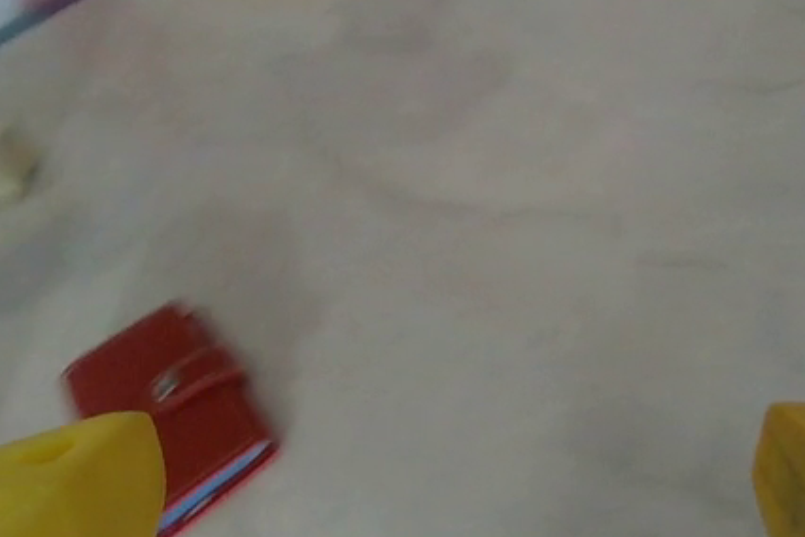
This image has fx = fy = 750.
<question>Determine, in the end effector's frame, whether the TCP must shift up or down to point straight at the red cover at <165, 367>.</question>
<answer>down</answer>
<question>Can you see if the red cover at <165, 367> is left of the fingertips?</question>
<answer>yes</answer>
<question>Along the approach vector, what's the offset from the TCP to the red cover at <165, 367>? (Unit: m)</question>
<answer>0.218 m</answer>
